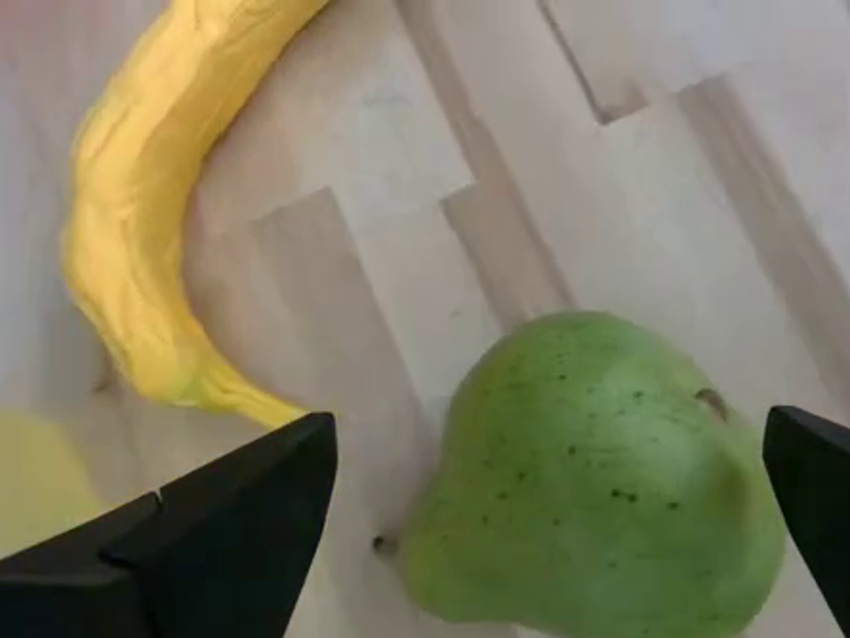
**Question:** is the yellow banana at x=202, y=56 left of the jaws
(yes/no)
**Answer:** Yes

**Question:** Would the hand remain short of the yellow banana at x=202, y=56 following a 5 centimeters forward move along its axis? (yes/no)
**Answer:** Yes

